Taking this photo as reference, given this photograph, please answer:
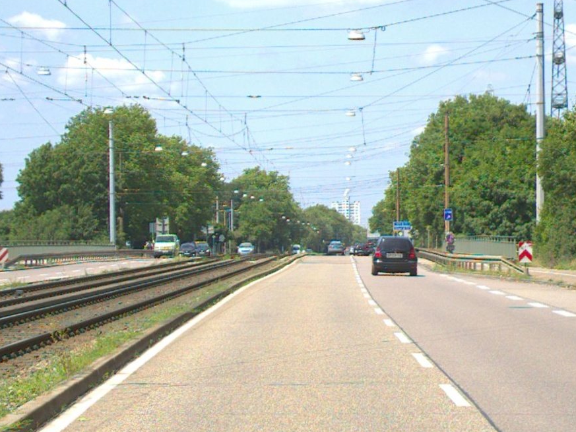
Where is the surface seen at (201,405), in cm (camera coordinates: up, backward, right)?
(-165, -1972, -75)

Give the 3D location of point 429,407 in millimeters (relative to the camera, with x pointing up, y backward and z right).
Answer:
(-1657, -19607, 1229)

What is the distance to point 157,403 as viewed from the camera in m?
20.0

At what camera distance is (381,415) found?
1874 cm

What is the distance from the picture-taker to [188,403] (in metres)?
20.0

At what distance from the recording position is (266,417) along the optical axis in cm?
1847

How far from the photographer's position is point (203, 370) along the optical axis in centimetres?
2480

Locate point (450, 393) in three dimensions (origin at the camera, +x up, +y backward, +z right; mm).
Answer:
(-1669, -21329, 1537)

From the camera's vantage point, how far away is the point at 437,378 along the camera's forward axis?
23.4 metres

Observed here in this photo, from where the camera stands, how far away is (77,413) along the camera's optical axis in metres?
18.9

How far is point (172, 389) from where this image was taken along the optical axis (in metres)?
21.9

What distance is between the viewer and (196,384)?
2251 cm
